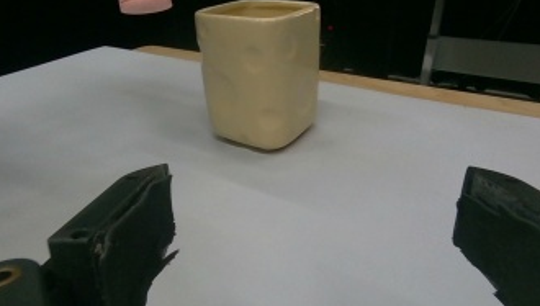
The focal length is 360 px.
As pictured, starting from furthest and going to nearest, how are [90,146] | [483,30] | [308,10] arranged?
[483,30]
[90,146]
[308,10]

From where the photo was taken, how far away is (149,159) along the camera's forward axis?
309 millimetres

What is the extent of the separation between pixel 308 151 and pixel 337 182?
5.1 cm

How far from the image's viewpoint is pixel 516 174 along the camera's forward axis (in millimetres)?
265

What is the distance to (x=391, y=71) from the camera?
5.649ft

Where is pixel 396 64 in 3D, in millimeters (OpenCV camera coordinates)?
(600, -417, 1682)

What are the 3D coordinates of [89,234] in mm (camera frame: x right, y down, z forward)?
(-32, 14, 62)

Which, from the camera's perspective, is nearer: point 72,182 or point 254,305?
point 254,305

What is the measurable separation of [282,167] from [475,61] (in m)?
1.555

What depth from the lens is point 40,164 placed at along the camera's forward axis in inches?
12.21

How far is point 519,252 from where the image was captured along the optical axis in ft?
0.251

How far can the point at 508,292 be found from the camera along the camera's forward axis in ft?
0.264

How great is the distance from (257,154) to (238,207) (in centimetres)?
7.0

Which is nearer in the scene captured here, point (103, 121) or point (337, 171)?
point (337, 171)

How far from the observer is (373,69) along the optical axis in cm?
176.3

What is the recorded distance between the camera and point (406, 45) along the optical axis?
5.309 ft

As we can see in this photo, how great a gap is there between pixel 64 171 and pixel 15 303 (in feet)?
0.922

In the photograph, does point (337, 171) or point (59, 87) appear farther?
point (59, 87)

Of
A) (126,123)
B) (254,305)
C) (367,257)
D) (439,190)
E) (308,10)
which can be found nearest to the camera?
(254,305)

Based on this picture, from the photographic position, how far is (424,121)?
34.7 cm

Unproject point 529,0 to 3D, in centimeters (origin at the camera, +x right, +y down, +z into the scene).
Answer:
(108.5, -63.6, 147.8)

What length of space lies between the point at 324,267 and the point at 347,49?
5.777ft

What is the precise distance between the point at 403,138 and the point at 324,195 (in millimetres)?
114
